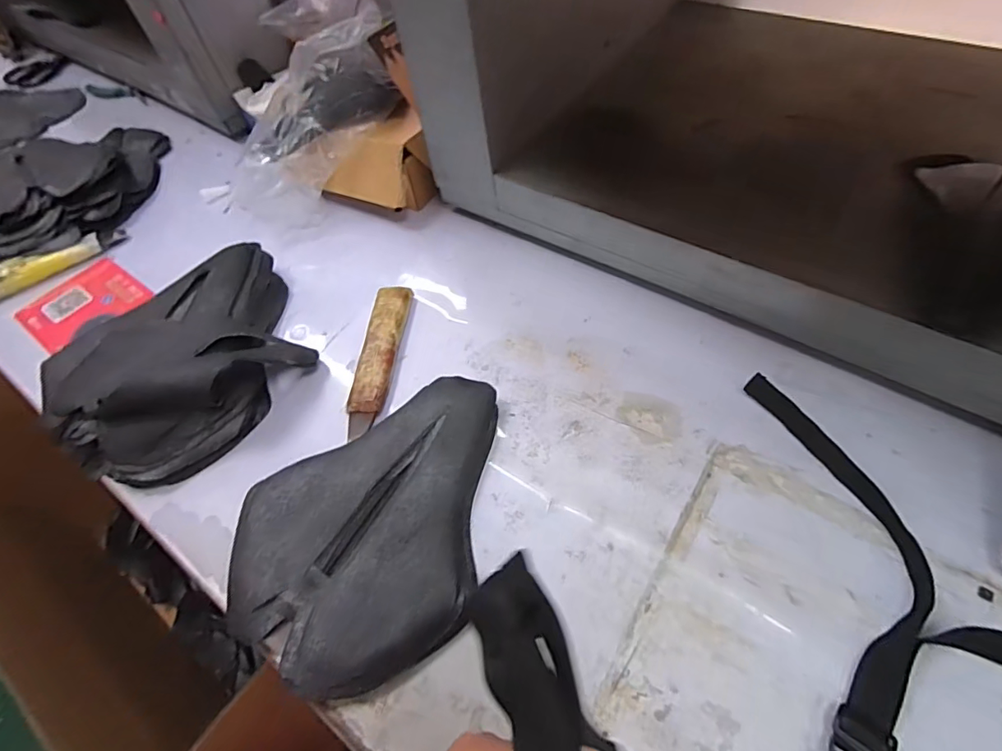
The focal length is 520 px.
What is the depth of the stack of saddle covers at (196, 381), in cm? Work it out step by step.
Endpoints: (45, 424), (289, 290)
Actual size ≈ 28.1 cm
Size in the image = √((289 - 45)² + (424 - 290)²) = 278 px
Distance from the camera = focal length · actual size / size in the image = 520 · 28.1 / 278 = 52.6 cm
